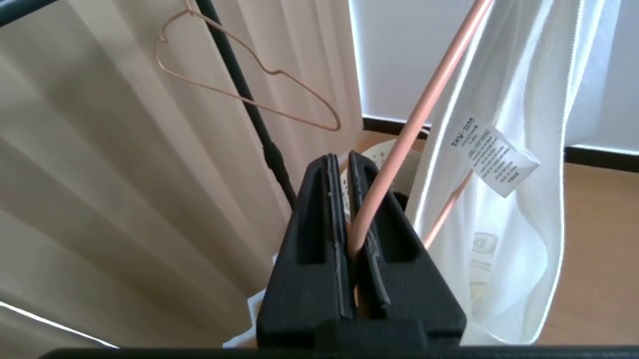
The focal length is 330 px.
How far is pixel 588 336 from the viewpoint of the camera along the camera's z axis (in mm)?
930

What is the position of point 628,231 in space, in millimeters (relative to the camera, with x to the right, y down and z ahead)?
(1062, 180, 1089)

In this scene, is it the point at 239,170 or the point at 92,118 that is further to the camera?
the point at 239,170

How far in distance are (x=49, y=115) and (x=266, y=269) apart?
890 millimetres

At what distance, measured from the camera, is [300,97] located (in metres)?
1.14

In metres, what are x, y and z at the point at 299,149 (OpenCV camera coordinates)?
(-0.061, -0.112, 1.211)

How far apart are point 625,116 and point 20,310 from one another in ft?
5.65

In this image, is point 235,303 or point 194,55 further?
point 235,303

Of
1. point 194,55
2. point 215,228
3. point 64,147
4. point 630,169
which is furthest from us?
point 630,169

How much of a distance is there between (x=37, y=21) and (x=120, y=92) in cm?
14.9

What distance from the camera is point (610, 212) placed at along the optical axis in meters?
1.15

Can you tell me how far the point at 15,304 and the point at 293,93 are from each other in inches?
33.75

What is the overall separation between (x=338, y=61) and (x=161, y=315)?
1.09 m

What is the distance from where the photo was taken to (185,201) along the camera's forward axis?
80.0cm

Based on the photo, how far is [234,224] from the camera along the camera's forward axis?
992mm

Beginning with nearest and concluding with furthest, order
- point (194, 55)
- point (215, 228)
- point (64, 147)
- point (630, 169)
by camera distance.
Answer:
point (64, 147) → point (194, 55) → point (215, 228) → point (630, 169)

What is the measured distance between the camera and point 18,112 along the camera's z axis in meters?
0.47

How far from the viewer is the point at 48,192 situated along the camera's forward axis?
1.761 feet

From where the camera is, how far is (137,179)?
66.9 cm

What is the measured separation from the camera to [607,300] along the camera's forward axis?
0.98 metres

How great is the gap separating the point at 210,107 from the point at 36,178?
371 mm

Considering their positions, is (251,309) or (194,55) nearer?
(194,55)

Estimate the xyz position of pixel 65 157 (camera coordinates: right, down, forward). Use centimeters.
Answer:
(-41.9, -3.7, 54.1)
